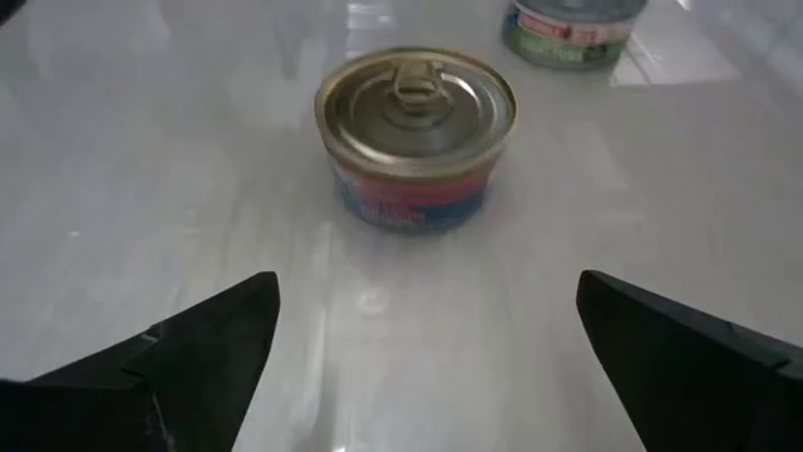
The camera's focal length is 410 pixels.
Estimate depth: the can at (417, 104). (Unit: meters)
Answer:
0.178 meters
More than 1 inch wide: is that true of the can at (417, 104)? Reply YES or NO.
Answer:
YES
